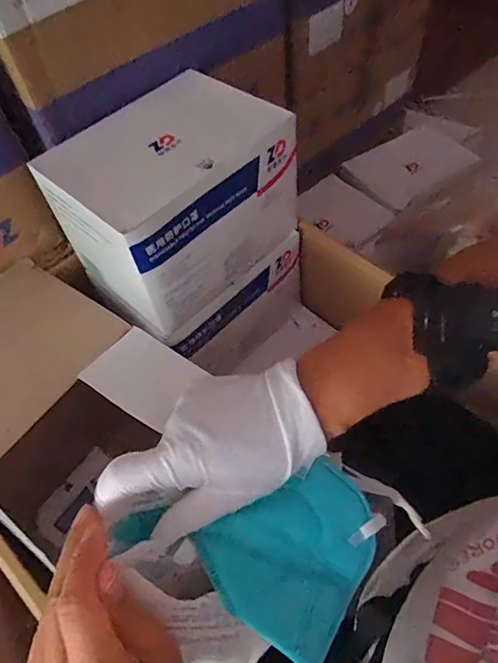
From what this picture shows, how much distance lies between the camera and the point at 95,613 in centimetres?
21.2

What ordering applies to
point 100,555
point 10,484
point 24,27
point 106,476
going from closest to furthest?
point 100,555, point 106,476, point 24,27, point 10,484

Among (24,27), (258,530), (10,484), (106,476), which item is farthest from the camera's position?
(10,484)

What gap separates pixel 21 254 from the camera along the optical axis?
655mm

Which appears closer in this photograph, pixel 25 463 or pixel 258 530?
pixel 258 530

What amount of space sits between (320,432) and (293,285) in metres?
0.579

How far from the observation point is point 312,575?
0.279 metres

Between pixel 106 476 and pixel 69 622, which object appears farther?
pixel 106 476

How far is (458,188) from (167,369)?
588 mm

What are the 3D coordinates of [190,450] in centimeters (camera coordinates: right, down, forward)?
(-3.1, 6.2, 24.9)

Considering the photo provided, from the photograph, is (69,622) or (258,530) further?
(258,530)

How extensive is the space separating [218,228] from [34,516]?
17.47 inches

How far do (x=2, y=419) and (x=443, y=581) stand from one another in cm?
56.9

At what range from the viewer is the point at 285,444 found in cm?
26.1

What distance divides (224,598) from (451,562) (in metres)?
0.158

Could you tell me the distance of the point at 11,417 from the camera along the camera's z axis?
2.135 ft

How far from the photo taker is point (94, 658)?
0.665ft

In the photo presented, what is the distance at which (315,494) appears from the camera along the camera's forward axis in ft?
0.986

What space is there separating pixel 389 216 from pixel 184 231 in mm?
670

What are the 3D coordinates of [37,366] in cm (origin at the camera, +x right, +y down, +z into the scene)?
(-30.2, 5.1, 68.2)

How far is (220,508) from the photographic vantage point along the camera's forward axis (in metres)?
0.272

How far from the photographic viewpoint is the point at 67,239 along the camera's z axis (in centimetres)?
66.7

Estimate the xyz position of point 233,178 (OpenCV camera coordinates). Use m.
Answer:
(-0.018, -0.179, 0.557)
